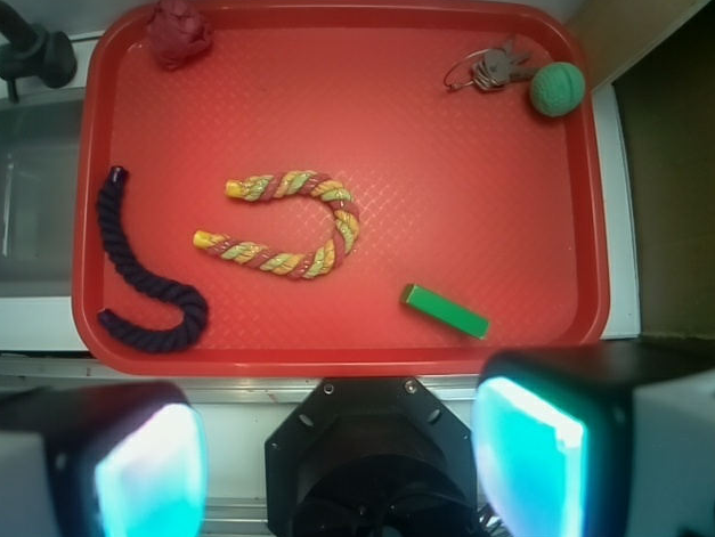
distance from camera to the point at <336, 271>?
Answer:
around 11.5 in
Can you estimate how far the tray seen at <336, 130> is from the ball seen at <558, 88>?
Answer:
around 6.8 in
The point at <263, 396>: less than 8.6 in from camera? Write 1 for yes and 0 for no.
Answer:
0
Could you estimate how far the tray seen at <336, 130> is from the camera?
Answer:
around 11.9 in
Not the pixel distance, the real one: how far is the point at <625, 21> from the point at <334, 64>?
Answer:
around 8.8 in
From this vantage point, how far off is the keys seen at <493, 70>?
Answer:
around 12.1 in
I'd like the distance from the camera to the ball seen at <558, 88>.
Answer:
around 11.1 in
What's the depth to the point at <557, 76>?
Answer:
around 11.1 in
